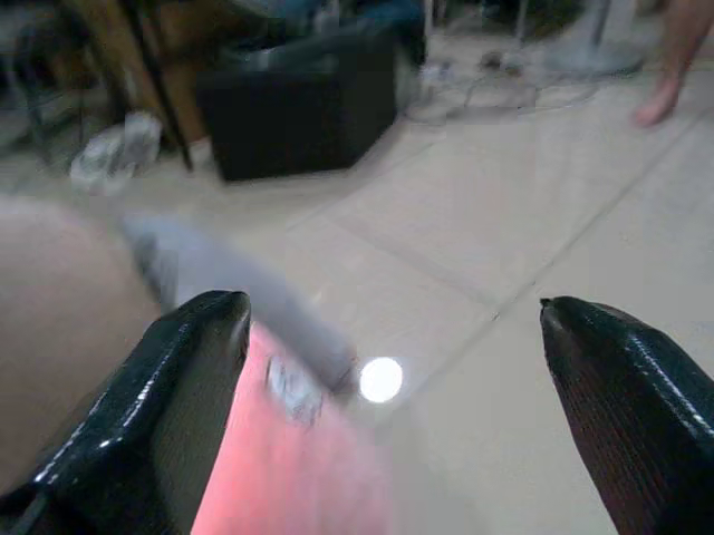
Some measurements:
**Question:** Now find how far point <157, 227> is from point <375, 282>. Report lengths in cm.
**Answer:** ~47.8 cm.

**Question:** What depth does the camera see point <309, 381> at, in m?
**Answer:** ~0.477 m.

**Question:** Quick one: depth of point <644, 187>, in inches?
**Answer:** ~43.4 in.

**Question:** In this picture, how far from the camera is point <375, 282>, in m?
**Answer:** ~0.941 m.

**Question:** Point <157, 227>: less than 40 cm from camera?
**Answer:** No.

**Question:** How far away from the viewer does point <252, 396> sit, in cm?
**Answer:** ~40.1 cm.

